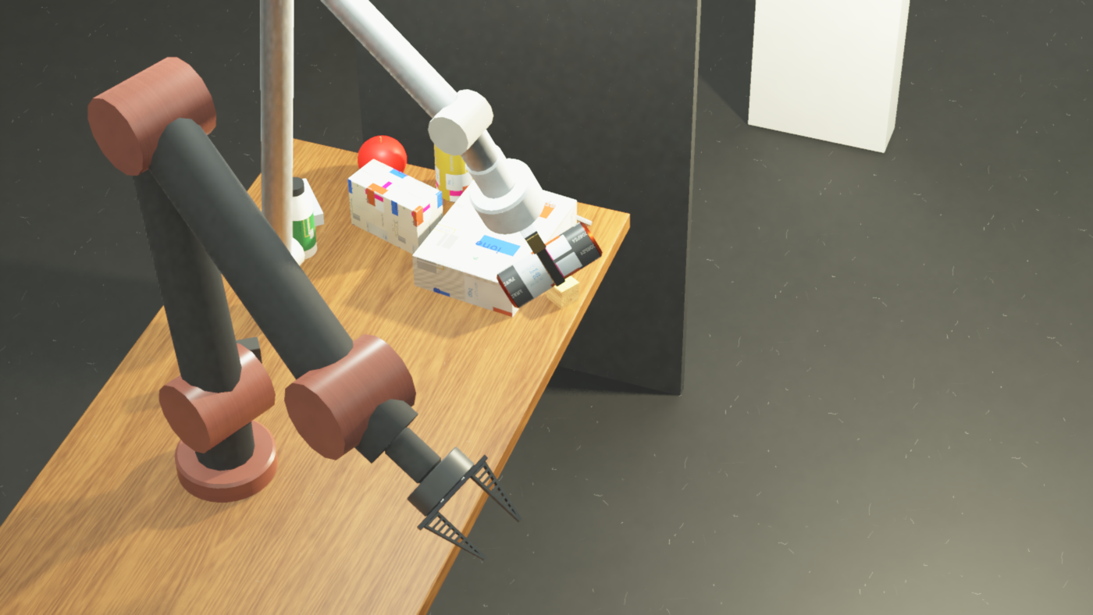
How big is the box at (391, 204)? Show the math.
Real size ≈ 14.4 cm
Edge pixels: (348, 183), (434, 226)
Size in the image = sqrt((434 - 348)^2 + (226 - 183)^2) = 96 px
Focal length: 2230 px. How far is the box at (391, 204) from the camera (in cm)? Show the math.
Distance = focal length * real size / size in the image = 2230 * 14.4 / 96 = 334.5 cm
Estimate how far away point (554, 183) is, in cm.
376.7
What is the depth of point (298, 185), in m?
3.218
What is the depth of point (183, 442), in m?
2.893
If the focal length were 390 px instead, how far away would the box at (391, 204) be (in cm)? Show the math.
Distance = focal length * real size / size in the image = 390 * 14.4 / 96 = 58.5 cm
